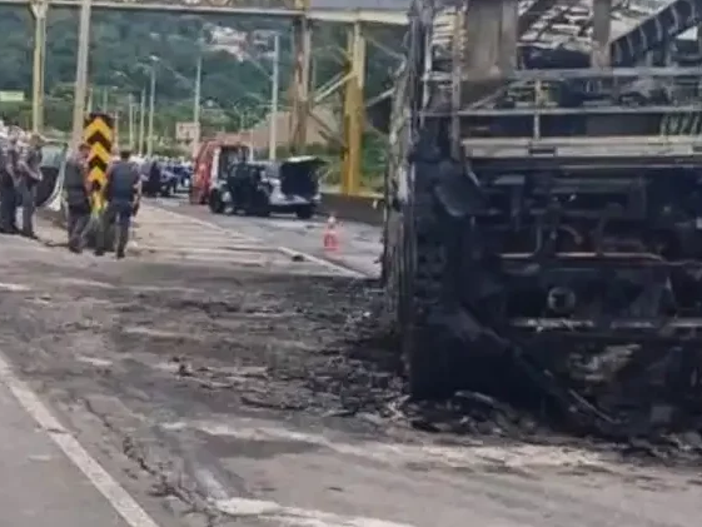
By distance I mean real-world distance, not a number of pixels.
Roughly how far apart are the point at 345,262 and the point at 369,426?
18892 mm

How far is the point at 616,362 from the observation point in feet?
39.0

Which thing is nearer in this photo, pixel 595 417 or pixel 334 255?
pixel 595 417

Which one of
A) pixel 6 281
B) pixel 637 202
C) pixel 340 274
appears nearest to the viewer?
pixel 637 202

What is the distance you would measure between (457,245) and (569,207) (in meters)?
0.76

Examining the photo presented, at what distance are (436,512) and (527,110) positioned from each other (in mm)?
3510

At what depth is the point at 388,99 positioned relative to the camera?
18.1 metres

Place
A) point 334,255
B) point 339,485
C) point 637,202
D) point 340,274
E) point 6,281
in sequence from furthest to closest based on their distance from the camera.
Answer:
point 334,255
point 340,274
point 6,281
point 637,202
point 339,485

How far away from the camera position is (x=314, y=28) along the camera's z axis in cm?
6406

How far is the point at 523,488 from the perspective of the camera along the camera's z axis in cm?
1010

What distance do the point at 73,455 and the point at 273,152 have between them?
207 ft

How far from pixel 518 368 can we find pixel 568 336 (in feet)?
1.35

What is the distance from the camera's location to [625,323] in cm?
1186

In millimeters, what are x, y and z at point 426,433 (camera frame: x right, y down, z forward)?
(476, 1079, 11868)

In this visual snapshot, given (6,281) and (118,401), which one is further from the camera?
(6,281)

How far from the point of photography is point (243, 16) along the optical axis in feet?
193

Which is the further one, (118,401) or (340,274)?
(340,274)

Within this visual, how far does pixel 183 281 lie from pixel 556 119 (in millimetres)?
12239

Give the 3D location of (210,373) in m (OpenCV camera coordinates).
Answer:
(-1.08, 0.85, 14.35)

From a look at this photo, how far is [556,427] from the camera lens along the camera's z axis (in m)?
12.2

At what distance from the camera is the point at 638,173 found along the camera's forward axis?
11855 millimetres

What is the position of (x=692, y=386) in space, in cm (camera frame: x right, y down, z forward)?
(217, 78, 1193)

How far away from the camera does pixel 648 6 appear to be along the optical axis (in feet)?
41.6
